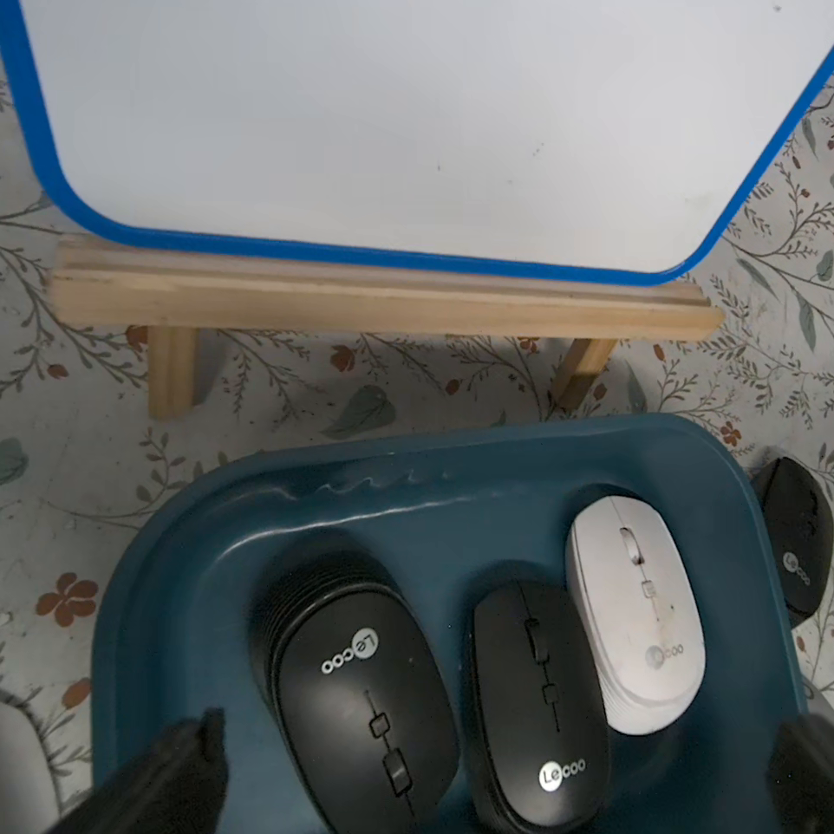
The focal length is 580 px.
How far should you strafe to line up with the black mouse, in mm? Count right as positive. Answer: -45
Along the approach direction, how far is the black mouse past the fingertips, in mm? Answer: 79
